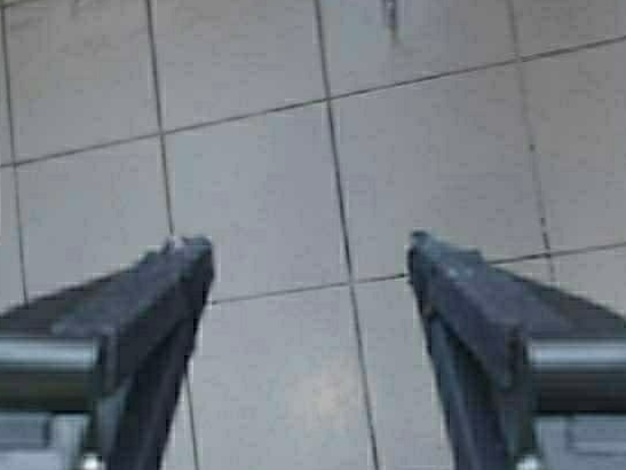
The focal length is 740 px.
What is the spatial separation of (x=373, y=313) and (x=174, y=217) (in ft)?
1.182

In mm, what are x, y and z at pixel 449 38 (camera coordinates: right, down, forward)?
(209, -302, 1112)

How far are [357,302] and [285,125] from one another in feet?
0.983

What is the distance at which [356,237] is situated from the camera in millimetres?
1124

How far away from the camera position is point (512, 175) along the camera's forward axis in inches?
41.89

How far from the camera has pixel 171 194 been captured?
47.36 inches

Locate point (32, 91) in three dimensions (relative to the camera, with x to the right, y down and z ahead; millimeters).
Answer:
(-486, -250, 1277)

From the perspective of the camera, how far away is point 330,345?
112.4cm

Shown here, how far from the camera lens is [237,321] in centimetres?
116.6

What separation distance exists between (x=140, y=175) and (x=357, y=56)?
40.6cm

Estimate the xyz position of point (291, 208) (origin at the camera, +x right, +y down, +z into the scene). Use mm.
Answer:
(-34, -42, 1152)

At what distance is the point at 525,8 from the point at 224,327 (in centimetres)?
67.5

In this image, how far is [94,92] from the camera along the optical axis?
1.248 metres

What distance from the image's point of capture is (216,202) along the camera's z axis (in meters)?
1.183

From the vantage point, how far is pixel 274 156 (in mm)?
1163

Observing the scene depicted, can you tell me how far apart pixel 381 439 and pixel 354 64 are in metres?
0.573

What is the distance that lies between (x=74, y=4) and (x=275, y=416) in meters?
0.774

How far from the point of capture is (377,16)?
1142 mm
